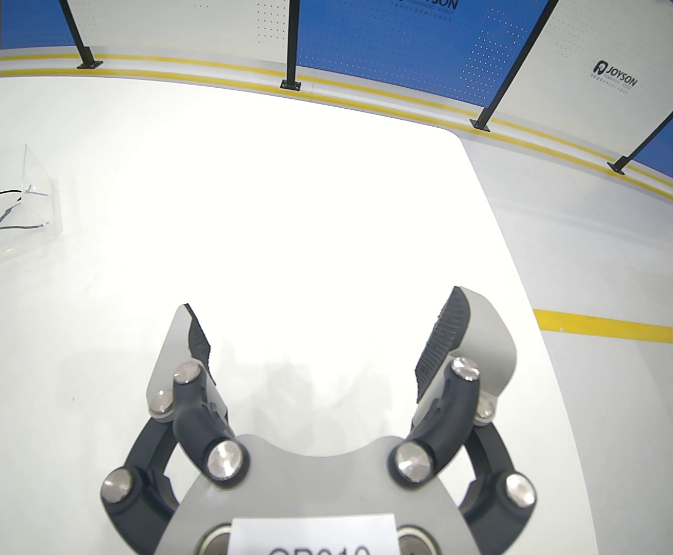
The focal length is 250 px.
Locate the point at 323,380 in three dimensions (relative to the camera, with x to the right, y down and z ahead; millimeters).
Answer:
(-2, 74, 186)

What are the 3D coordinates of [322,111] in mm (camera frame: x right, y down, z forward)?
(-7, -280, 414)

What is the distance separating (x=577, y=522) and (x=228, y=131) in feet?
1.732

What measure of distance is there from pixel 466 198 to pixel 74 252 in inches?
17.02

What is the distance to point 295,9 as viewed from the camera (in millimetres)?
1122

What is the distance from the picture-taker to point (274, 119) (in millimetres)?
383

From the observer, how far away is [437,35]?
1278 millimetres

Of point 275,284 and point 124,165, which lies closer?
point 275,284

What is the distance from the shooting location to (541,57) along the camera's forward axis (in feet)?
4.693

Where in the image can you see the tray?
(37, 209)

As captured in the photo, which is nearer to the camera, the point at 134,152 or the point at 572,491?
the point at 572,491

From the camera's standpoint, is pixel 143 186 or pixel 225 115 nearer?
pixel 143 186

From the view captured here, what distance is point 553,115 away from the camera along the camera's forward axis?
68.03 inches

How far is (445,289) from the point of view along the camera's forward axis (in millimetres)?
241

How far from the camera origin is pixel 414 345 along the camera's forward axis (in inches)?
8.17

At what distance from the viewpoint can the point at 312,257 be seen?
24.7 cm

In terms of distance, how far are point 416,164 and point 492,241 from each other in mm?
155

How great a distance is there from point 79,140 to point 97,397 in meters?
0.343
